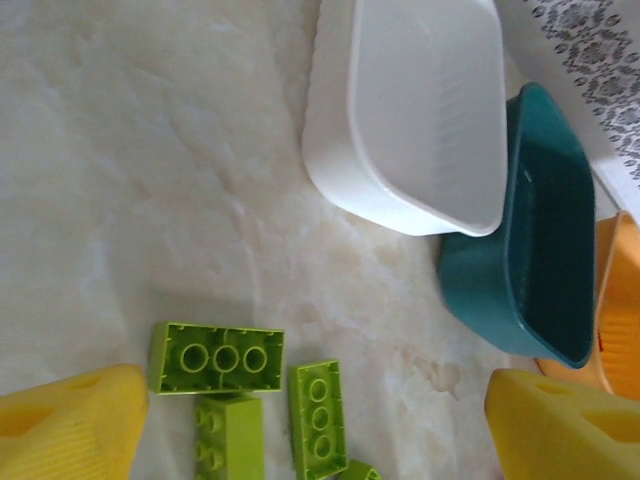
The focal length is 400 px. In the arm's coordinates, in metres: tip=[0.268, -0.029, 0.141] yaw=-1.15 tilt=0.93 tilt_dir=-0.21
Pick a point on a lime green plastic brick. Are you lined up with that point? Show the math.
Lime green plastic brick: at (196, 359)
Spot straight below the gripper: (165, 365)
Offset right in the image ≈ 0.016 m
Offset up in the image ≈ 0.003 m
Image right, in the arm's axes = (cos(yaw), sin(yaw)) = (cos(-1.15), sin(-1.15)) = (0.408, -0.913)
Image up, in the arm's axes = (-sin(yaw), cos(yaw)) = (0.913, 0.408)
Move = offset right × image right + offset up × image up = 0.016 × (0.408, -0.913) + 0.003 × (0.913, 0.408) = (0.009, -0.013) m
New position = tip + move = (0.268, -0.029) + (0.009, -0.013) = (0.277, -0.042) m
Distance to move = √(0.009² + (-0.013)²) = 0.016 m
Lined up (within 0.02 m)? 0.016 < 0.02, so yes
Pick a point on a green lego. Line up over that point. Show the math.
Green lego: at (230, 444)
Spot straight below the gripper: (165, 365)
Offset right in the image ≈ 0.029 m
Offset up in the image ≈ -0.034 m
Image right, in the arm's axes = (cos(yaw), sin(yaw)) = (cos(-1.15), sin(-1.15)) = (0.408, -0.913)
Image up, in the arm's axes = (-sin(yaw), cos(yaw)) = (0.913, 0.408)
Move = offset right × image right + offset up × image up = 0.029 × (0.408, -0.913) + (-0.034) × (0.913, 0.408) = (-0.019, -0.040) m
New position = tip + move = (0.268, -0.029) + (-0.019, -0.040) = (0.249, -0.069) m
Distance to move = √((-0.019)² + (-0.040)²) = 0.044 m
Lined up already (within 0.02 m)? 0.044 ≥ 0.02, so no
